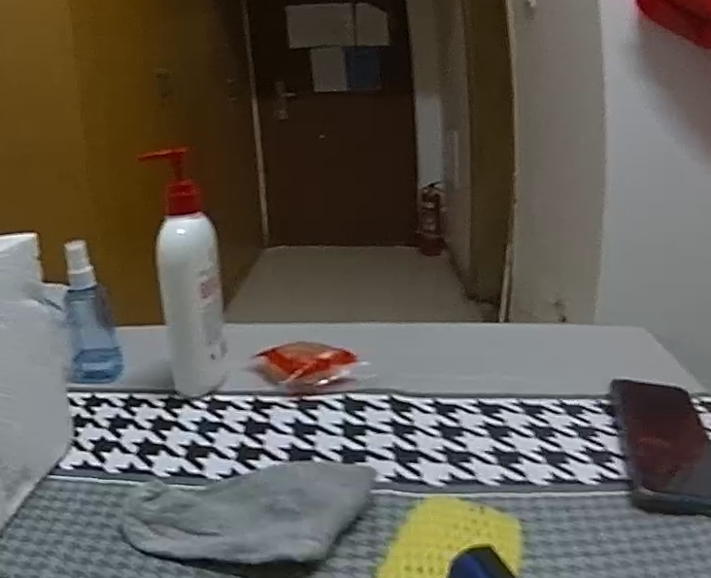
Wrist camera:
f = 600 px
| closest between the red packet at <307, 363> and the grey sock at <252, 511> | The grey sock. |
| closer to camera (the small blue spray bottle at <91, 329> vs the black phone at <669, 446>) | The black phone. |
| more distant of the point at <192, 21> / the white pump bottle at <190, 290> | The point at <192, 21>. |
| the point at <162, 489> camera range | 31.2 cm. |
